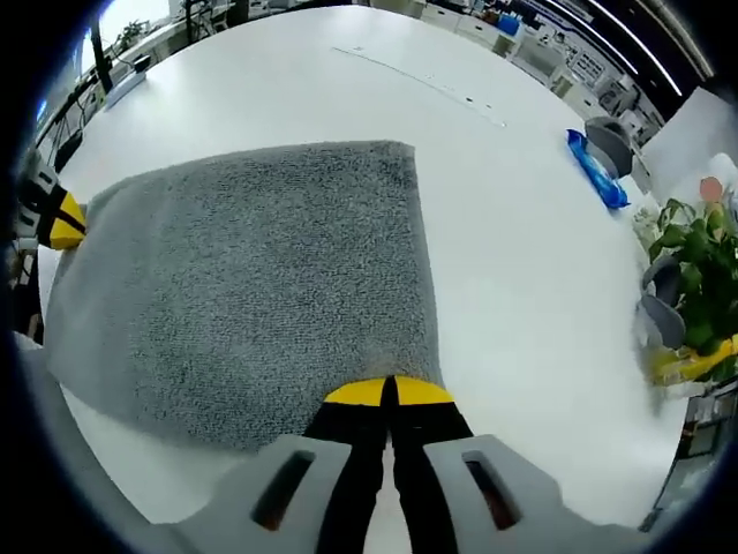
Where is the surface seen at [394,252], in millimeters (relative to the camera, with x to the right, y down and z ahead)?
(7, -9, 131)

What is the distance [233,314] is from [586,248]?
331mm

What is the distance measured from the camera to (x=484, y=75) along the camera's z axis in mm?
341

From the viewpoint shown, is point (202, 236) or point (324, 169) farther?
point (324, 169)

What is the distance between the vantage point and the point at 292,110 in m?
0.183

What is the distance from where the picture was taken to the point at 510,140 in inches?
9.58

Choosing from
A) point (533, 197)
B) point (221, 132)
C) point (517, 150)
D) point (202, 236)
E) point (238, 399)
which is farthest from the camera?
point (517, 150)

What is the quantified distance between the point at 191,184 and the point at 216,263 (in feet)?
0.230

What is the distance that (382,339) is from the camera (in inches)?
4.57

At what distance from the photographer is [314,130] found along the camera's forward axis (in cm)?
17.6

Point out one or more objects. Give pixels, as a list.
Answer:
- leafy plant [702, 247]
- blue packet [595, 167]

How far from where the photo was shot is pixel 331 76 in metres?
0.219

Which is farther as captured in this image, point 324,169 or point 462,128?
point 462,128

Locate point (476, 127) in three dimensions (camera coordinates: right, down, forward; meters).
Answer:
(0.110, -0.164, 0.233)

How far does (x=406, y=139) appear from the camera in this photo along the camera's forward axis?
19.4cm

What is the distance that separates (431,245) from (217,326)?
0.136m

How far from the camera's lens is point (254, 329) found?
10.3cm

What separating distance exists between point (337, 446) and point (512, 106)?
47.0cm
